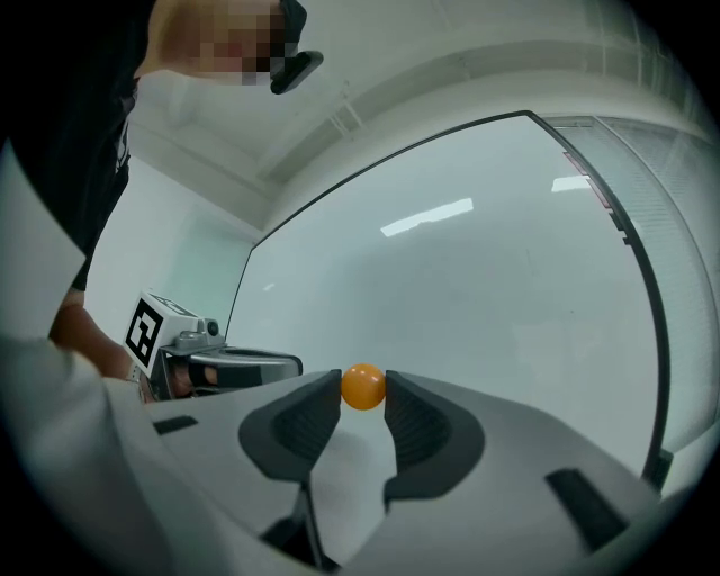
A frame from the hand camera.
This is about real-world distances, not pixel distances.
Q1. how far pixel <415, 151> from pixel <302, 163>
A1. 242.7 centimetres

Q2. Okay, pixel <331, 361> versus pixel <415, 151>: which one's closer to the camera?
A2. pixel <331, 361>

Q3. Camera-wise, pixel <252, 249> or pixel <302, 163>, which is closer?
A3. pixel <252, 249>

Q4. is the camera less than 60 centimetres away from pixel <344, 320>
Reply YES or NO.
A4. YES

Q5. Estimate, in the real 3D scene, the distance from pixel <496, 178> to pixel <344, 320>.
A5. 32.4 centimetres

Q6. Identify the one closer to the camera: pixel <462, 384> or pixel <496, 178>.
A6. pixel <462, 384>

